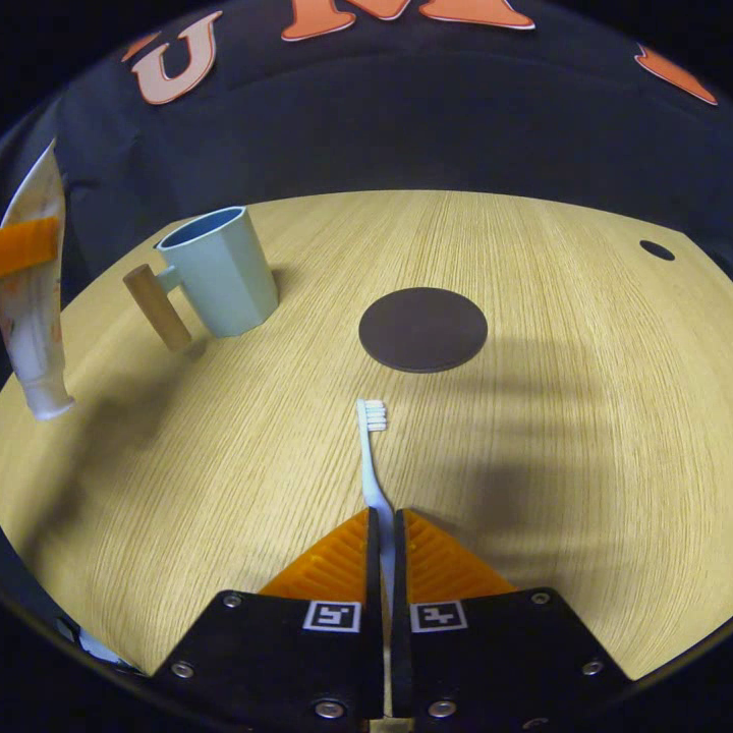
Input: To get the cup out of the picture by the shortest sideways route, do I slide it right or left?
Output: Left.
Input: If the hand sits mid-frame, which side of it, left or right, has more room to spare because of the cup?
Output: Right.
